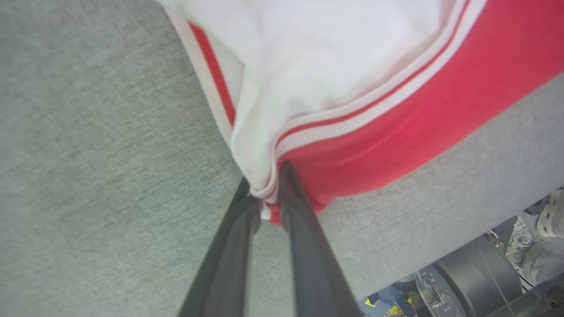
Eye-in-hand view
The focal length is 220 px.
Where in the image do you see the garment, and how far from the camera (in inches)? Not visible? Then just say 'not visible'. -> (396, 132), 4.0 inches
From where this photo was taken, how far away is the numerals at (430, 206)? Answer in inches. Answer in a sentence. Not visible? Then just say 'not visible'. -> not visible
